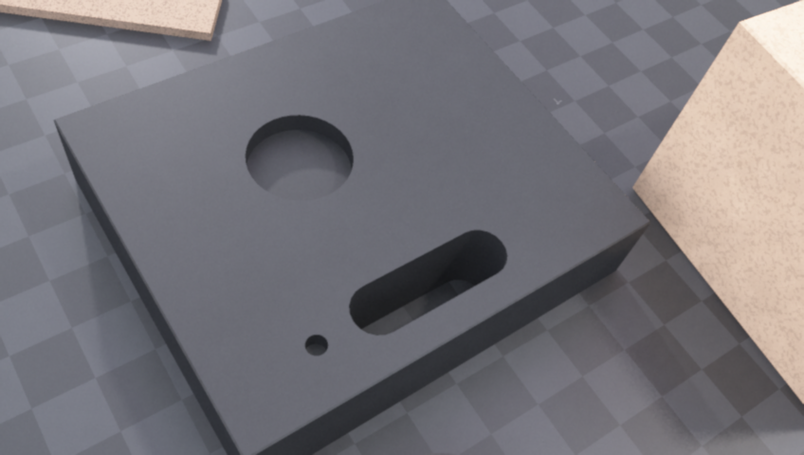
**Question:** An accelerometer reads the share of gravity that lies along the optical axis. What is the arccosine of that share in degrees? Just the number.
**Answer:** 33

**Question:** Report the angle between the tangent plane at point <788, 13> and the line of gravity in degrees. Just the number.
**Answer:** 90

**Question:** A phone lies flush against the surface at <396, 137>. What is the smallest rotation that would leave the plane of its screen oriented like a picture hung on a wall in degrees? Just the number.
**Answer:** 90

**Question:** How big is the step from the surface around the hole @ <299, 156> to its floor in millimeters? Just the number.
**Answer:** 7

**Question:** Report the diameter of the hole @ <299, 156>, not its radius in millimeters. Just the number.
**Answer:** 33

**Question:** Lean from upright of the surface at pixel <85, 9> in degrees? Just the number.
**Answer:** 90

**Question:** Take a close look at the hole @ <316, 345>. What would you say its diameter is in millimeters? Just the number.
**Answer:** 6

